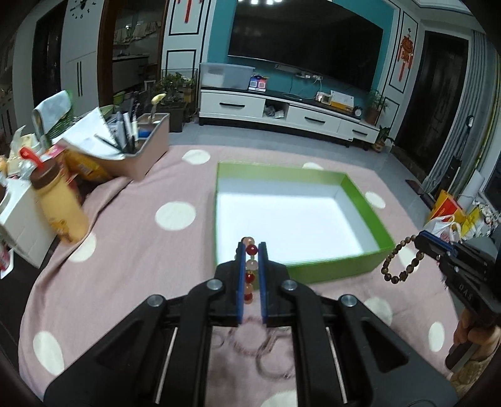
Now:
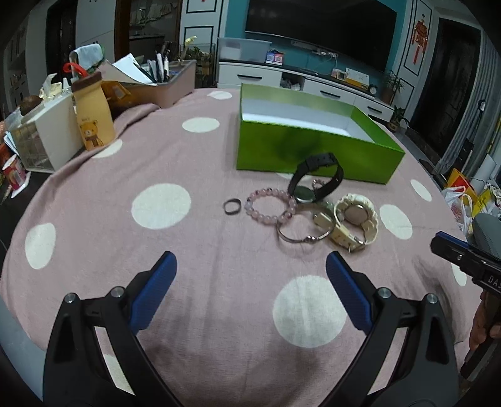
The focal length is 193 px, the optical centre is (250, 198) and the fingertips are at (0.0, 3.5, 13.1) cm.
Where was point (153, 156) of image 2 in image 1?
[131, 267]
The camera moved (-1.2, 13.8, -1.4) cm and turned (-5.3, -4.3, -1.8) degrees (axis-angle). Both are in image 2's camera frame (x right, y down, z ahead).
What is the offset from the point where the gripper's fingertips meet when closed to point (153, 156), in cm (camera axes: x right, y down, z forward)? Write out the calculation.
Match in image 1: (131, 267)
Lens distortion: too large to triangulate
Depth by eye ~ 26.3 cm
Right of the camera ~ -14.7 cm
Down from the camera ~ -6.4 cm
Offset = (right, down, depth) - fingertips = (-14.7, -6.4, 26.3) - (0.0, 3.5, 13.1) = (-14.7, -9.9, 13.2) cm
Is that point where the fingertips would close? no
